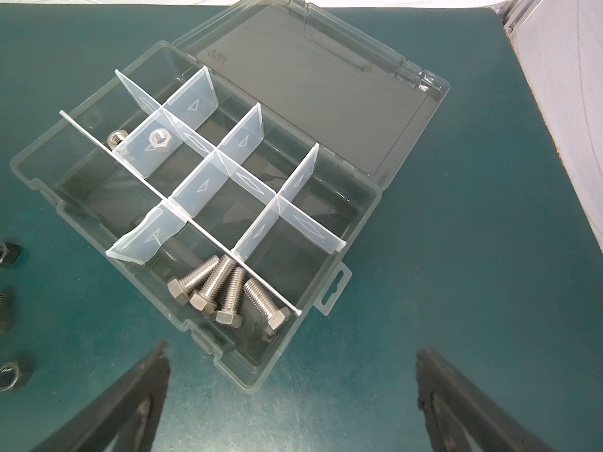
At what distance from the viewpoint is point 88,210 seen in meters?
0.268

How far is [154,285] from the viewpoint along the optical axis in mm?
225

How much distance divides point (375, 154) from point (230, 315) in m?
0.236

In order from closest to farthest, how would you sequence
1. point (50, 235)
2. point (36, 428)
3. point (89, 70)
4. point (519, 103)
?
point (36, 428)
point (50, 235)
point (89, 70)
point (519, 103)

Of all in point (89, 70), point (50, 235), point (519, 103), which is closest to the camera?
point (50, 235)

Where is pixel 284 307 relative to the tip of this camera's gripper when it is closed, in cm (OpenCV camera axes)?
(-1.1, 2.4, 14.7)

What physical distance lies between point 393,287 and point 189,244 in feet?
0.716

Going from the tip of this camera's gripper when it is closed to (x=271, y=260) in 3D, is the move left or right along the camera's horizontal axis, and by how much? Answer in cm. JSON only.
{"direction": "left", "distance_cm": 2.7}

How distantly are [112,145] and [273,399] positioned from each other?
0.308 metres

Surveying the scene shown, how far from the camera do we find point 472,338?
0.855 feet

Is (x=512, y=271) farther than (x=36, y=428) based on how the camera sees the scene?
Yes

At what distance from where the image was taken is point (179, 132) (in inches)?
10.95

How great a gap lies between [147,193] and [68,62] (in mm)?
236

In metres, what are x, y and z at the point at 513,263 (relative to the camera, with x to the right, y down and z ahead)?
(0.229, 0.038, 0.287)

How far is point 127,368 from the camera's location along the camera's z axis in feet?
0.752

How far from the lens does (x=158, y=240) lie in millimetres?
249

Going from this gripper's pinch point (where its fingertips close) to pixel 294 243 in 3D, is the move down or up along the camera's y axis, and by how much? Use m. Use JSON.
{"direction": "up", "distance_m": 0.031}

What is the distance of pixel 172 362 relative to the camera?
0.233 m

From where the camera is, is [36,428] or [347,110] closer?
[36,428]

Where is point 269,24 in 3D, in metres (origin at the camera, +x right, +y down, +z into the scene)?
(-0.049, -0.283, 0.370)

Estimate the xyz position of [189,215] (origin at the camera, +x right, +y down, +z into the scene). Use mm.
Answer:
(-114, -10, 253)

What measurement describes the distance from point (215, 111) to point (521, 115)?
40.8 centimetres

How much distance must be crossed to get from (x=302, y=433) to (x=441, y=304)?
0.176m

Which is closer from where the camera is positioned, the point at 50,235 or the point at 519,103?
the point at 50,235

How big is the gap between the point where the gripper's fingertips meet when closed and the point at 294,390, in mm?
167

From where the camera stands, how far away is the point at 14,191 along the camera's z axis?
0.891 ft

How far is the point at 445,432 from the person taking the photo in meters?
0.084
